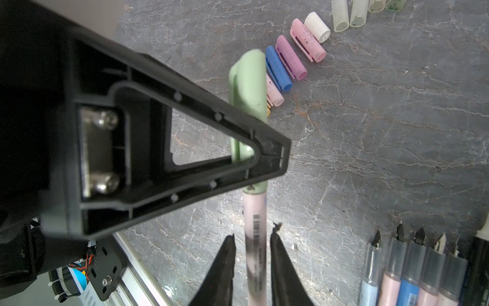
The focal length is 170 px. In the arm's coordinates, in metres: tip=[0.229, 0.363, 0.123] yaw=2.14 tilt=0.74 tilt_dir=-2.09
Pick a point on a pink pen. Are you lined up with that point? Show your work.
Pink pen: at (255, 225)
Spot straight below the gripper: (248, 246)
Gap right in the picture ≈ 0.009 m
Gap up in the picture ≈ 0.013 m
Picture right, in the arm's axes = (cos(yaw), sin(yaw)) = (cos(2.14), sin(2.14)) = (-0.539, 0.842)
Picture up, in the arm's axes = (-sin(yaw), cos(yaw)) = (-0.842, -0.539)
Move = gap right · picture right + gap up · picture up = 0.009 · (-0.539, 0.842) + 0.013 · (-0.842, -0.539) = (-0.016, 0.001) m
Target = tip + move = (0.229, 0.363) + (-0.016, 0.001) = (0.213, 0.364) m
Distance to move = √((-0.016)² + 0.001²) = 0.016 m
Lined up (within 0.02 m)? 0.016 < 0.02, so yes
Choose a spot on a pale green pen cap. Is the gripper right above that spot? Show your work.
Pale green pen cap: at (247, 79)
Spot straight below the gripper: (248, 246)
Gap right in the picture ≈ 0.013 m
Gap up in the picture ≈ 0.072 m
Picture right, in the arm's axes = (cos(yaw), sin(yaw)) = (cos(2.14), sin(2.14)) = (-0.539, 0.842)
Picture up, in the arm's axes = (-sin(yaw), cos(yaw)) = (-0.842, -0.539)
Move = gap right · picture right + gap up · picture up = 0.013 · (-0.539, 0.842) + 0.072 · (-0.842, -0.539) = (-0.068, -0.028) m
Target = tip + move = (0.229, 0.363) + (-0.068, -0.028) = (0.161, 0.335) m
Distance to move = √((-0.068)² + (-0.028)²) = 0.074 m
Lined up (within 0.02 m)? 0.074 ≥ 0.02, so no
